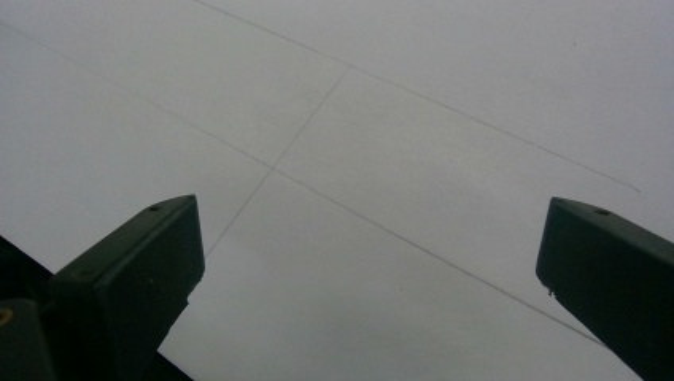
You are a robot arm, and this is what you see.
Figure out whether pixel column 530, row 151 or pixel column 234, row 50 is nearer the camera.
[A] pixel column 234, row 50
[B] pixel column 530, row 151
[B] pixel column 530, row 151
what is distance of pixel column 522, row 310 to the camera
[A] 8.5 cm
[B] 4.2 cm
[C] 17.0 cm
[C] 17.0 cm
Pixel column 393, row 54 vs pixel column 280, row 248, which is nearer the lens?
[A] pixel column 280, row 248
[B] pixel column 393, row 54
[A] pixel column 280, row 248
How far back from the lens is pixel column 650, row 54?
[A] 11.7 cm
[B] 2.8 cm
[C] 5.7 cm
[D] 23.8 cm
[D] 23.8 cm
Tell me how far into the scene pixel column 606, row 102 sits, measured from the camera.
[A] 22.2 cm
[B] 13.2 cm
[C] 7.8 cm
[A] 22.2 cm
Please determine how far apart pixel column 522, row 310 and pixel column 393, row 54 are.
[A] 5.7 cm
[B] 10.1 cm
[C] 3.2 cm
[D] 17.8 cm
[D] 17.8 cm
